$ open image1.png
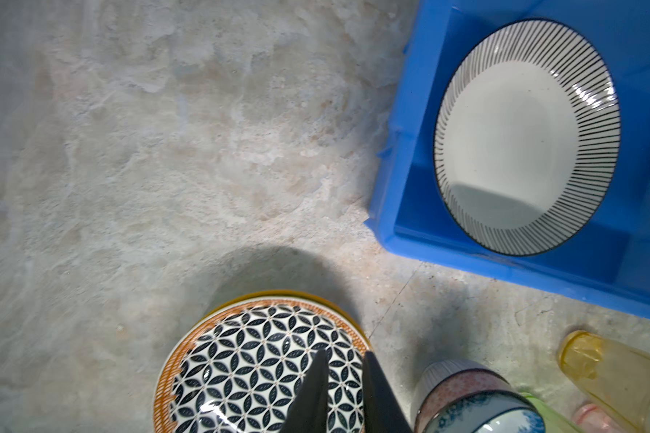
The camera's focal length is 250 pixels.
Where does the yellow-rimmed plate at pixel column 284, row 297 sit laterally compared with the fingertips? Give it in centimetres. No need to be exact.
left 5
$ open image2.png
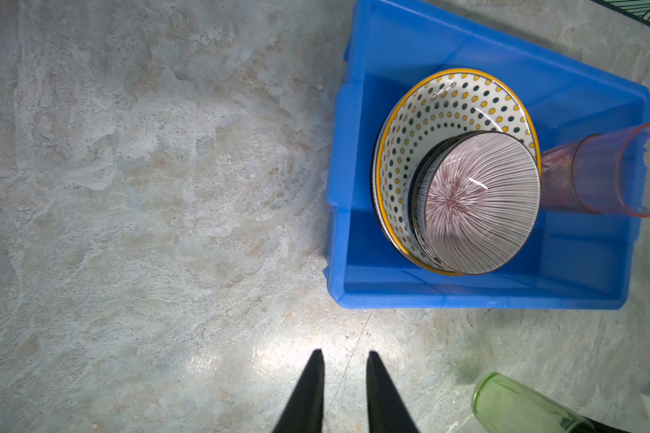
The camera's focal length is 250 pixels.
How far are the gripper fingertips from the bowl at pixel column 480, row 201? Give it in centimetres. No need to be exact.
22
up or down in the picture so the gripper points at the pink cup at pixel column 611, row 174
up
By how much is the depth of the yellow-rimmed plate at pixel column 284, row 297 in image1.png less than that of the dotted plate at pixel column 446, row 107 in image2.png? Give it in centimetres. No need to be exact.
6
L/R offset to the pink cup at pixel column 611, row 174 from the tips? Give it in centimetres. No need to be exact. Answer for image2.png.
right 26
